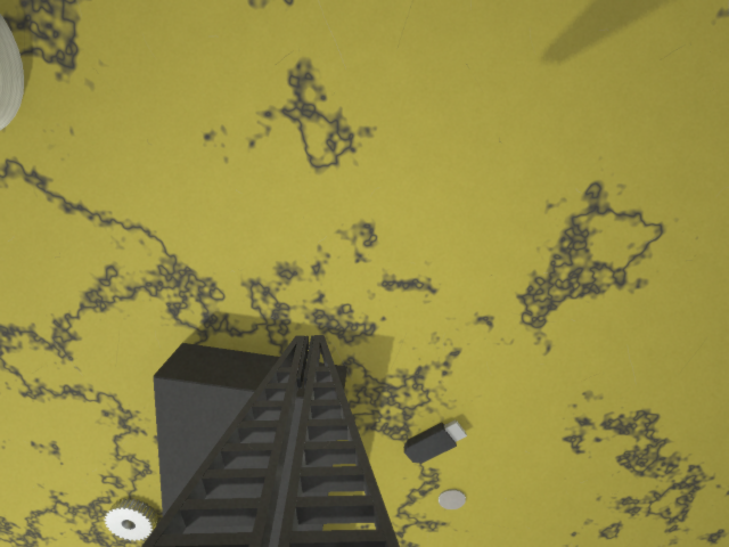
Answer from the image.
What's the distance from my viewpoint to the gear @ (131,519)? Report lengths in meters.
0.346 m.
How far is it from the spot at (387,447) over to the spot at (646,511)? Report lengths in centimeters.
23.5 cm.
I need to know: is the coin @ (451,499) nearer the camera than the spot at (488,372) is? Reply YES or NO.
NO.
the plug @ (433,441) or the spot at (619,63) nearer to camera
The spot at (619,63).
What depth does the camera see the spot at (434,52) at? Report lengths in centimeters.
21.3 cm.
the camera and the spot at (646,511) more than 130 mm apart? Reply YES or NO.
YES.
